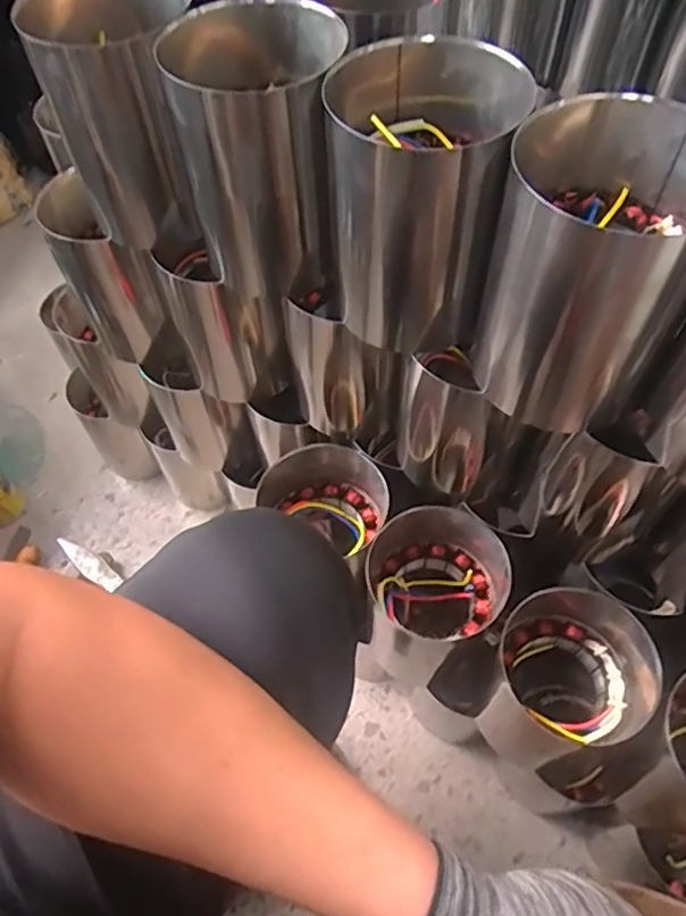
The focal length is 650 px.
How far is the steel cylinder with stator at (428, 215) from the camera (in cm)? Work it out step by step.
Edge pixels: (424, 36), (424, 351)
Real span ≈ 22.2 cm
Span in pixels = 351 - 36 = 315 px
Distance = focal length · real span / span in pixels = 650 · 22.2 / 315 = 45.8 cm
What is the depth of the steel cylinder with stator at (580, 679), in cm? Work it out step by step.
Edge pixels: (480, 713), (655, 711)
Real span ≈ 16.8 cm
Span in pixels = √((655 - 480)² + (713 - 711)²) = 175 px
Distance = focal length · real span / span in pixels = 650 · 16.8 / 175 = 62.4 cm
